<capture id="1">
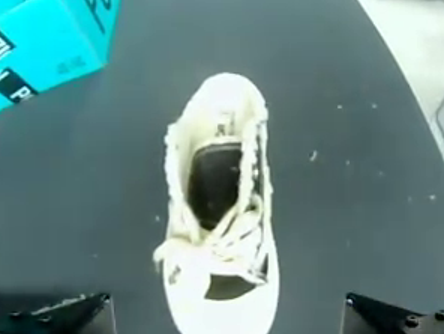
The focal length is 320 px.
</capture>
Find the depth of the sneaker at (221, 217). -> Approx. 9.2 inches.
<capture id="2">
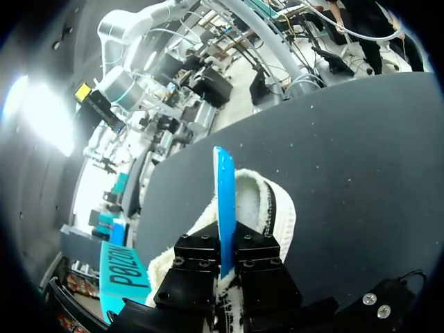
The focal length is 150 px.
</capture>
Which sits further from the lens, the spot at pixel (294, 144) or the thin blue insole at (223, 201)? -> The spot at pixel (294, 144).
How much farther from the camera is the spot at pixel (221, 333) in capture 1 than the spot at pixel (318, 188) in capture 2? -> 3.5 inches.
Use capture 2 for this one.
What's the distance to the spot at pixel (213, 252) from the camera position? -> Approx. 2.8 inches.
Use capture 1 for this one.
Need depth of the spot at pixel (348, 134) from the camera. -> Approx. 12.8 inches.
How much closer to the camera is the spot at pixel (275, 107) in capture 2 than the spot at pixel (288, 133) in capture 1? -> 4.9 inches.
